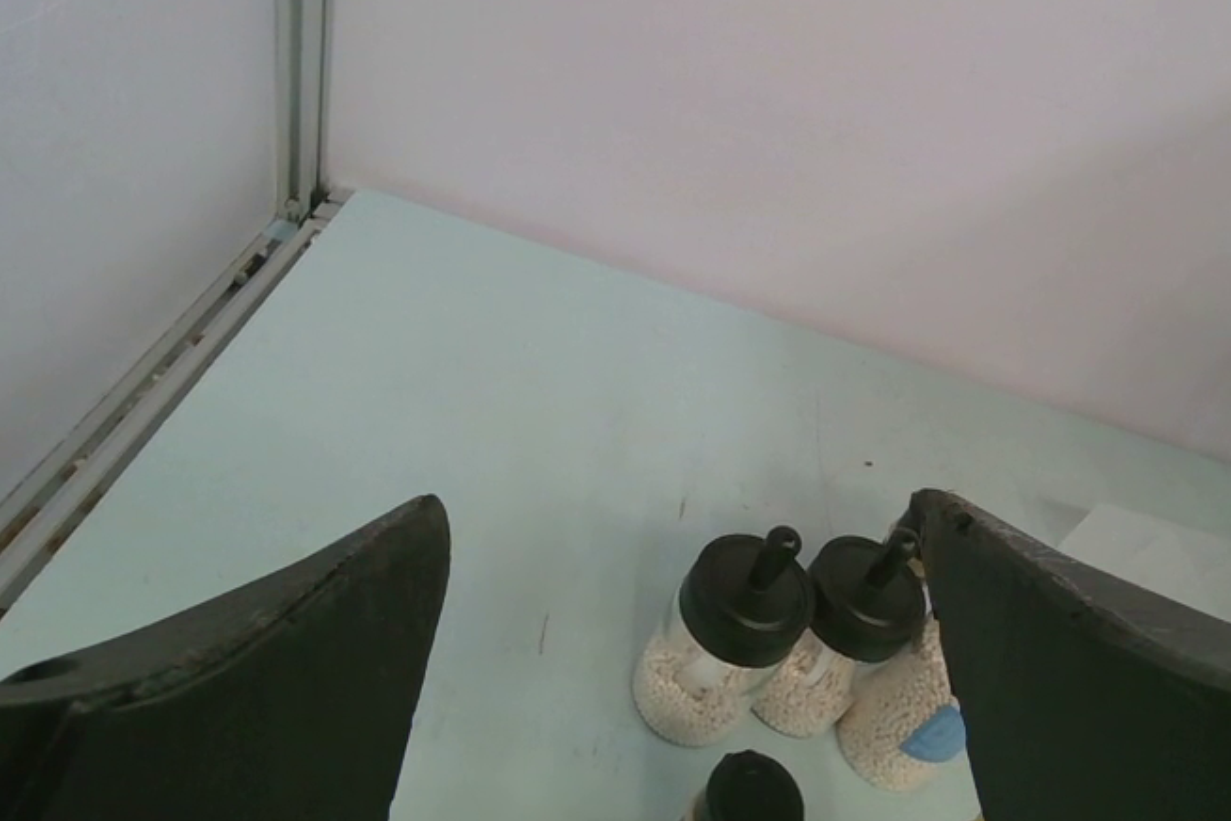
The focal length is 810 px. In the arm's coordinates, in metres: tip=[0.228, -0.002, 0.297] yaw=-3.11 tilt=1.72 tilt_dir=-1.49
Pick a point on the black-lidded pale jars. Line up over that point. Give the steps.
Black-lidded pale jars: at (748, 622)
Spot straight below the gripper: below the image
Error right in the image ≈ 0.088 m
Error up in the image ≈ 0.113 m
Image right, in the arm's axes = (cos(yaw), sin(yaw)) = (cos(-3.11), sin(-3.11)) = (-1.000, -0.032)
Image up, in the arm's axes = (-sin(yaw), cos(yaw)) = (0.032, -1.000)
Move = error right × image right + error up × image up = 0.088 × (-1.000, -0.032) + 0.113 × (0.032, -1.000) = (-0.084, -0.116) m
Goal = tip + move = (0.228, -0.002) + (-0.084, -0.116) = (0.144, -0.118) m
Distance to move = √((-0.084)² + (-0.116)²) = 0.143 m
Lined up already (within 0.02 m)? 0.143 ≥ 0.02, so no
